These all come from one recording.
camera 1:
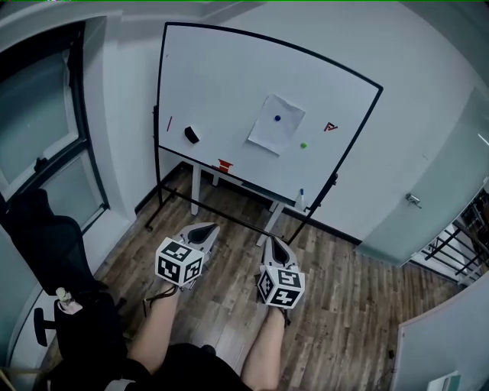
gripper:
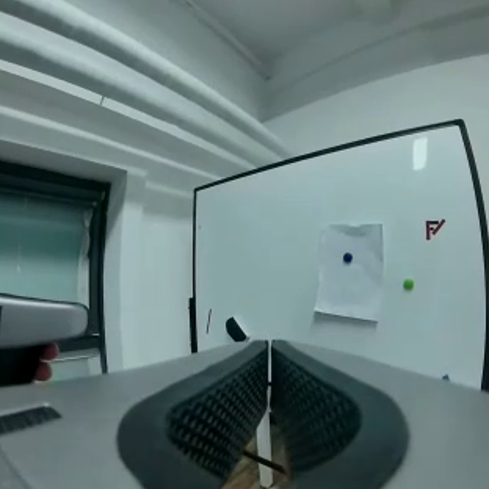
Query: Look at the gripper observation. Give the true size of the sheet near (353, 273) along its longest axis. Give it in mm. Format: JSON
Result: {"answer_mm": 306}
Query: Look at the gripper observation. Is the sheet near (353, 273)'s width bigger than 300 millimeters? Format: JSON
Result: {"answer": false}
